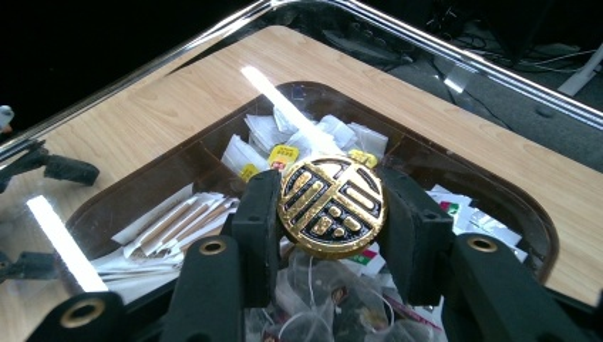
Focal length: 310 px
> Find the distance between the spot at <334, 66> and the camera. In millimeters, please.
434 mm
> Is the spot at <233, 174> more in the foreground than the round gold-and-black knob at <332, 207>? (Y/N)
N
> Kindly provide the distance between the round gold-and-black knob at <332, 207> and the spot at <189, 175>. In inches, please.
8.2 in
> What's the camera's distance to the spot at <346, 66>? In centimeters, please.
43.4 cm
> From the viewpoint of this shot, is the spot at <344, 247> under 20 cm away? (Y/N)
Y
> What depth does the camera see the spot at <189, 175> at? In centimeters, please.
26.9 cm
